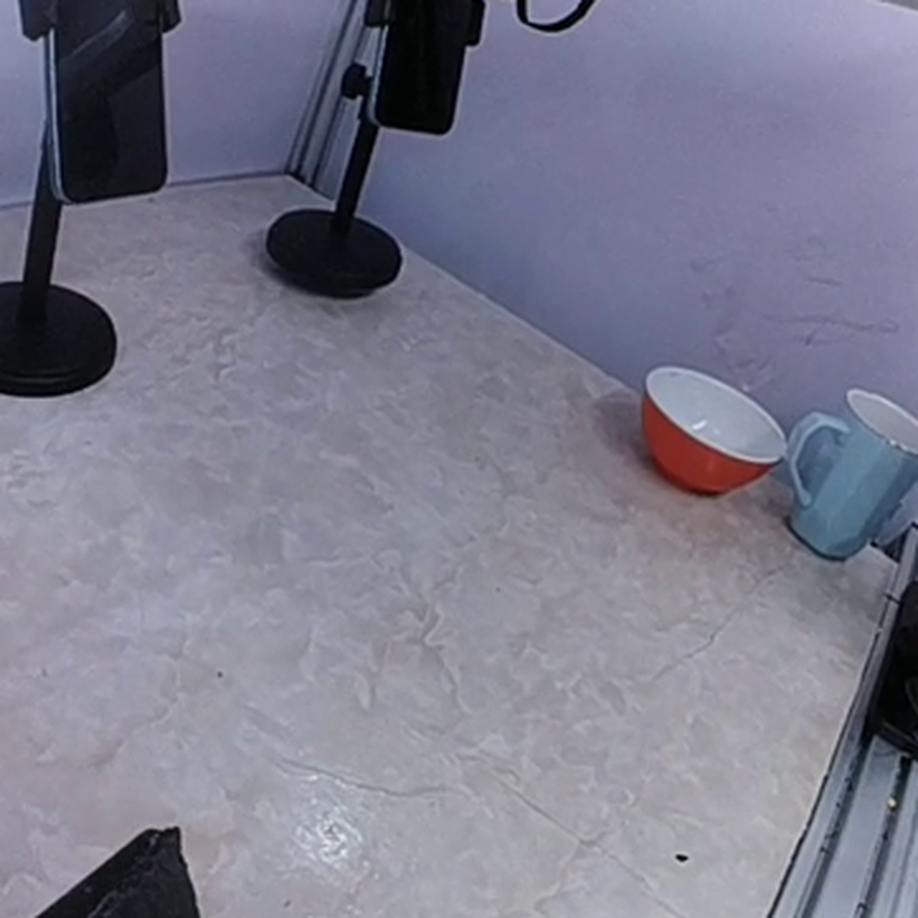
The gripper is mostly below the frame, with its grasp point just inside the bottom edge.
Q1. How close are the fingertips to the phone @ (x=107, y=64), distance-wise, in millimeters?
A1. 427mm.

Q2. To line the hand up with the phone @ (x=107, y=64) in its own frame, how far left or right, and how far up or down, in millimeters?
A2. 222mm to the left, 88mm up.

